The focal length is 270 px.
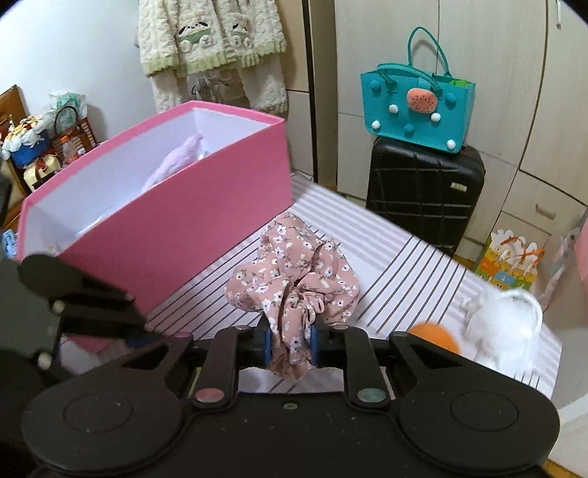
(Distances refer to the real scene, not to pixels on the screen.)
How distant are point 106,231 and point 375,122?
0.756 metres

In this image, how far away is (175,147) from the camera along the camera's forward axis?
0.372 m

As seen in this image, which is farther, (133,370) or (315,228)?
(315,228)

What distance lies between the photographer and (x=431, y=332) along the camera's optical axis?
0.172m

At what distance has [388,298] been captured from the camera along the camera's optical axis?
0.235 m

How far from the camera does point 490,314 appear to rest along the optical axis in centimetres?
16.4

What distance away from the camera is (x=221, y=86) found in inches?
47.31

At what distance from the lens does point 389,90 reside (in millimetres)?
607

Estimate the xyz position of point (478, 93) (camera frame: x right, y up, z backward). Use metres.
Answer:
(0.582, 0.499, -0.581)

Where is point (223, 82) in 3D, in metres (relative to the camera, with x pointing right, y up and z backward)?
(-0.339, 0.882, -1.173)

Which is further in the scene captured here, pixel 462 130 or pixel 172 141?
pixel 462 130

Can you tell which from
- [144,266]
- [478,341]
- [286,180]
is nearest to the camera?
[478,341]

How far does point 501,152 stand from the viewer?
2.163 ft

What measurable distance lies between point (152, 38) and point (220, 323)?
914mm

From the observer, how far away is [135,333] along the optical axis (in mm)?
147

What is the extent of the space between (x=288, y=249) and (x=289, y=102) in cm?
122.0

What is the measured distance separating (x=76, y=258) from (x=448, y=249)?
0.944 meters

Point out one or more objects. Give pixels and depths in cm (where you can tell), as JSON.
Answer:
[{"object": "white mesh puff", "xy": [503, 331]}, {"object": "teal bag", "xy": [415, 114], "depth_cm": 61.3}, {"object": "open pink box", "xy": [205, 198], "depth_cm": 22.9}, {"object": "orange ball", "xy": [437, 336]}, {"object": "black suitcase", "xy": [422, 198], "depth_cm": 73.7}, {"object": "pink floral scrunchie", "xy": [294, 279], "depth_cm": 14.3}]
